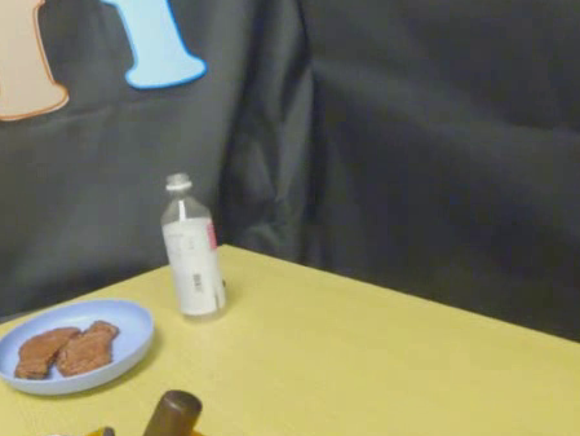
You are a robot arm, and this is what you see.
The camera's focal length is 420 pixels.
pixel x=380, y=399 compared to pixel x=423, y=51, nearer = pixel x=380, y=399
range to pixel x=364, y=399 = 33.5 cm
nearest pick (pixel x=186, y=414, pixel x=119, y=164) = pixel x=186, y=414
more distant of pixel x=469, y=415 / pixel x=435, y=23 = pixel x=435, y=23
